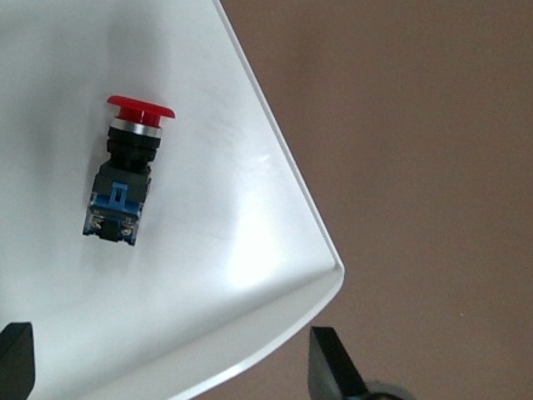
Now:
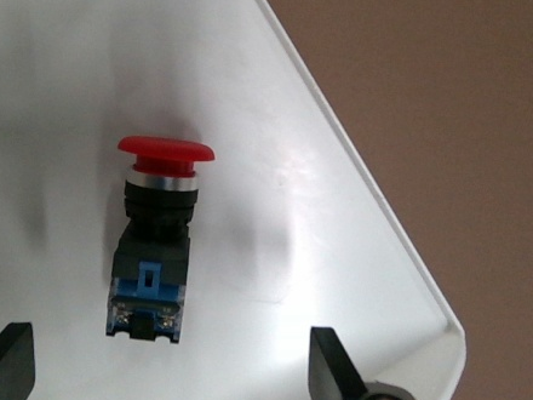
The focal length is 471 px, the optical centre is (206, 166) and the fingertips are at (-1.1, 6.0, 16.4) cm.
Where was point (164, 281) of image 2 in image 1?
[128, 199]
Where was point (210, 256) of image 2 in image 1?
[165, 195]
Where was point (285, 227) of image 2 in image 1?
[223, 181]
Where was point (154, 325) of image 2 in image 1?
[118, 231]
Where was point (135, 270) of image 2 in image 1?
[109, 188]
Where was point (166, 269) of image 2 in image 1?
[131, 190]
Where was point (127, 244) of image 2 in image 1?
[106, 169]
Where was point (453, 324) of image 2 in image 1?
[338, 265]
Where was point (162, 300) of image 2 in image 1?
[126, 212]
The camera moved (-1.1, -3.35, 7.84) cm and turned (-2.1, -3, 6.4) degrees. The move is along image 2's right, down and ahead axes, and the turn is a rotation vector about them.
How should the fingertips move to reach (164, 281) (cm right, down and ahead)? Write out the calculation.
Match in image 1: (128, 199)
Lens distortion: small
Corrected for the turn = (128, 199) rotated by (2.1, 3, -6.4) degrees = (156, 189)
Shift in y = 189 - 281 = -92 px
Pixels from centre = 189 - 166 = 23 px
Depth = (focal length * move down - pixels from centre * move ahead) / shift = (471 * (-3.35) - 23 * 7.84) / (-92) = (-1577.85 - 180.32) / (-92) = -1758.17 / (-92) = 19.1 cm
Right of the camera = (x - centre x) * depth / focal length = (164 - 206) * 19.1 / 471 = -1.7 cm
Down from the camera = (y - centre y) * depth / focal length = (281 - 166) * 19.1 / 471 = 4.7 cm
Offset = (right, down, depth) - fingertips = (-1.7, 4.7, 19.1) - (-1.1, 6.0, 16.4) = (-0.6, -1.3, 2.7) cm
Between the fingers? no
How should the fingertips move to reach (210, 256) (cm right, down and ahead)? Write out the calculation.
Match in image 1: (165, 195)
Lens distortion: small
Corrected for the turn = (165, 195) rotated by (2.1, 3, -6.4) degrees = (192, 181)
Shift in y = 181 - 256 = -75 px
Pixels from centre = 181 - 166 = 15 px
Depth = (focal length * move down - pixels from centre * move ahead) / shift = (471 * (-3.35) - 15 * 7.84) / (-75) = (-1577.85 - 117.6) / (-75) = -1695.45 / (-75) = 22.6 cm
Right of the camera = (x - centre x) * depth / focal length = (210 - 206) * 22.6 / 471 = 0.2 cm
Down from the camera = (y - centre y) * depth / focal length = (256 - 166) * 22.6 / 471 = 4.3 cm
Offset = (right, down, depth) - fingertips = (0.2, 4.3, 22.6) - (-1.1, 6.0, 16.4) = (1.3, -1.7, 6.2) cm
Between the fingers? no
